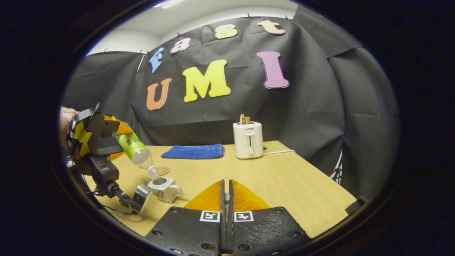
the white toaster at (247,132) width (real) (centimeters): 12.0
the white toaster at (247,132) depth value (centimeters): 45.7
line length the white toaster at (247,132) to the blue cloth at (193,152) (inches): 12.6
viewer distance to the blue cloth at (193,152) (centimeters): 58.3
